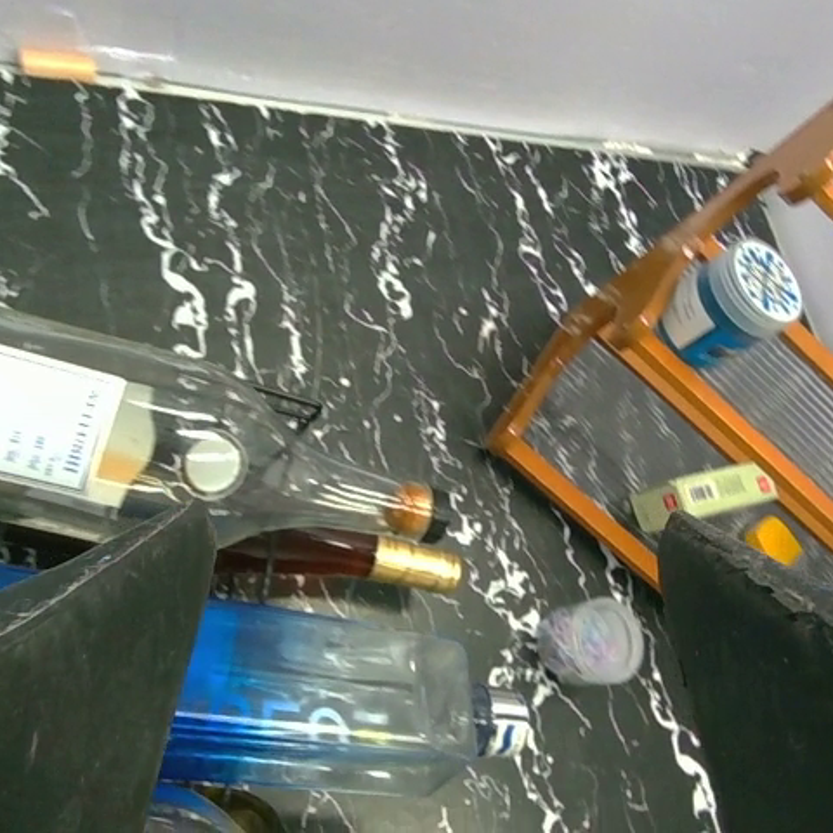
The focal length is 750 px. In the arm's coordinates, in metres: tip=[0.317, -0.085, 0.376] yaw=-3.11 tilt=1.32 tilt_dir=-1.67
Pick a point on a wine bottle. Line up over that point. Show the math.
Wine bottle: pixel (23, 420)
Where the gripper would land: (150, 671)
Gap right in the picture ≈ -0.085 m
Gap up in the picture ≈ 0.071 m
Picture right, in the arm's axes = (cos(yaw), sin(yaw)) = (cos(-3.11), sin(-3.11)) = (-1.000, -0.032)
Picture up, in the arm's axes = (-sin(yaw), cos(yaw)) = (0.032, -1.000)
Move = gap right × picture right + gap up × picture up = -0.085 × (-1.000, -0.032) + 0.071 × (0.032, -1.000) = (0.087, -0.068) m
Target = tip + move = (0.317, -0.085) + (0.087, -0.068) = (0.404, -0.153) m
Distance to move = √(0.087² + (-0.068)²) = 0.110 m
Already lined up (within 0.02 m)? 0.110 ≥ 0.02, so no
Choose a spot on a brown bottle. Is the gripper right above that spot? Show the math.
Brown bottle: pixel (314, 550)
Where the gripper would land: (150, 671)
Gap right in the picture ≈ 0.077 m
Gap up in the picture ≈ 0.070 m
Picture right, in the arm's axes = (cos(yaw), sin(yaw)) = (cos(-3.11), sin(-3.11)) = (-1.000, -0.032)
Picture up, in the arm's axes = (-sin(yaw), cos(yaw)) = (0.032, -1.000)
Move = gap right × picture right + gap up × picture up = 0.077 × (-1.000, -0.032) + 0.070 × (0.032, -1.000) = (-0.075, -0.072) m
Target = tip + move = (0.317, -0.085) + (-0.075, -0.072) = (0.242, -0.157) m
Distance to move = √((-0.075)² + (-0.072)²) = 0.104 m
Lined up (within 0.02 m)? 0.104 ≥ 0.02, so no
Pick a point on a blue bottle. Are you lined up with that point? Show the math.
Blue bottle: pixel (328, 703)
Where the gripper would land: (150, 671)
Gap right in the picture ≈ 0.049 m
Gap up in the picture ≈ -0.026 m
Picture right, in the arm's axes = (cos(yaw), sin(yaw)) = (cos(-3.11), sin(-3.11)) = (-1.000, -0.032)
Picture up, in the arm's axes = (-sin(yaw), cos(yaw)) = (0.032, -1.000)
Move = gap right × picture right + gap up × picture up = 0.049 × (-1.000, -0.032) + (-0.026) × (0.032, -1.000) = (-0.050, 0.024) m
Target = tip + move = (0.317, -0.085) + (-0.050, 0.024) = (0.267, -0.061) m
Distance to move = √((-0.050)² + 0.024²) = 0.055 m
Lined up (within 0.02 m)? 0.055 ≥ 0.02, so no
